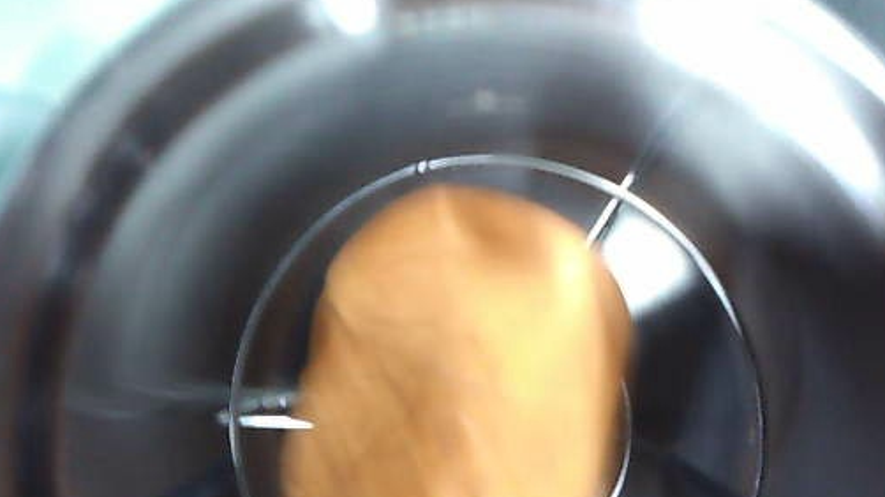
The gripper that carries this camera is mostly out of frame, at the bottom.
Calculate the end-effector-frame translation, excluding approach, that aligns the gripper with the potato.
left 0 cm; up 1 cm
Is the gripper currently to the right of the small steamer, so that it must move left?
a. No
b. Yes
b
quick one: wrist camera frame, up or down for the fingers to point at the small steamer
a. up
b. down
a
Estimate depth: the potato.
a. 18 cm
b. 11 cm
b
